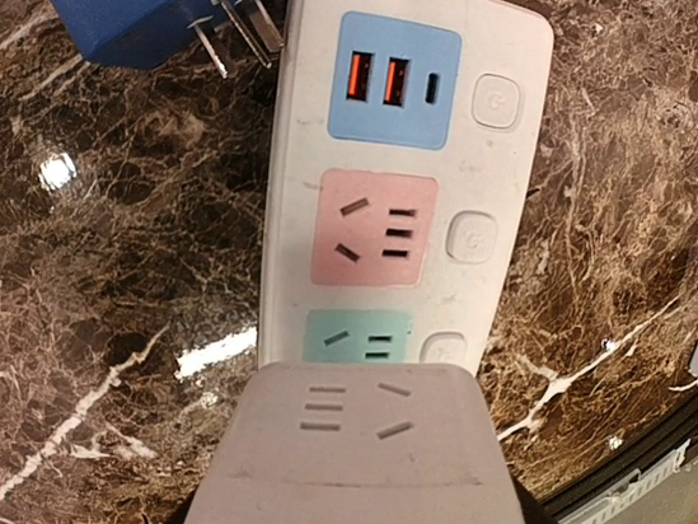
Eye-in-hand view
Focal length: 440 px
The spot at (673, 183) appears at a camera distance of 18 cm.
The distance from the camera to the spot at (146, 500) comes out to 18 cm.
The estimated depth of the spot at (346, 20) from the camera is 10 cm.
